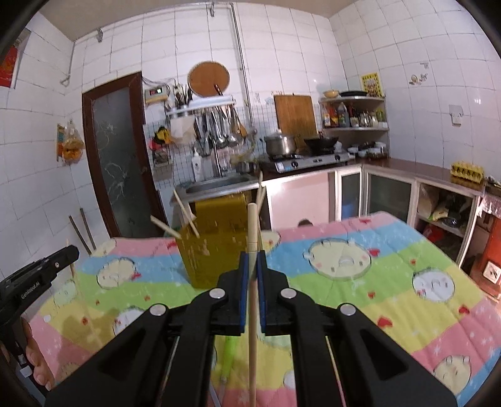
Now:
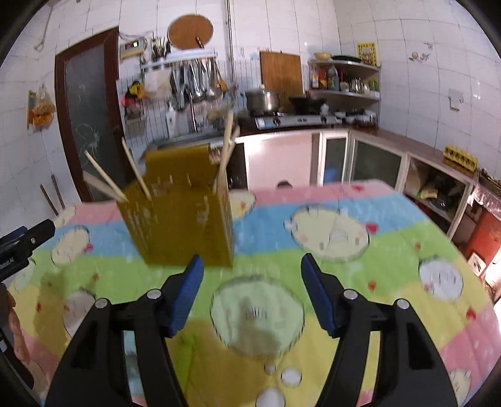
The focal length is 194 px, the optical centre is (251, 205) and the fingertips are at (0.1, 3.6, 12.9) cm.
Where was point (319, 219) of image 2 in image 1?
[331, 249]
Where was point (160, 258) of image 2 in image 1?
[206, 284]
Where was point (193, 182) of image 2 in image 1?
[233, 225]
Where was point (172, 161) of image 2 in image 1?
[216, 210]
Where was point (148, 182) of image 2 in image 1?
[197, 226]
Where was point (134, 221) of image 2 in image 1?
[187, 254]
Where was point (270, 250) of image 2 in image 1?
[293, 274]
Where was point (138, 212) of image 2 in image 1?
[189, 248]
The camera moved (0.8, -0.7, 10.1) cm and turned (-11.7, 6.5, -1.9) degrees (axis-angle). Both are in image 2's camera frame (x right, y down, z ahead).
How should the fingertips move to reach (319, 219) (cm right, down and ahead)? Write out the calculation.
Same point in image 1: (331, 249)
Lens distortion: too large to triangulate
Estimated depth ≈ 34.6 cm
Right of the camera ≈ 12.9 cm
Down from the camera ≈ 2.6 cm
Offset = (right, down, depth) − fingertips = (12.9, 2.6, 34.6) − (0.1, 3.6, 12.9) = (12.8, -1.0, 21.7) cm
Between the fingers? no
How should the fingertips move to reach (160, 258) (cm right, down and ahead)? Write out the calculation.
Same point in image 1: (206, 284)
Lens distortion: too large to triangulate
Estimated depth ≈ 27.3 cm
Right of the camera ≈ -14.3 cm
Down from the camera ≈ 8.4 cm
Offset = (right, down, depth) − fingertips = (-14.3, 8.4, 27.3) − (0.1, 3.6, 12.9) = (-14.4, 4.8, 14.4) cm
Between the fingers? no
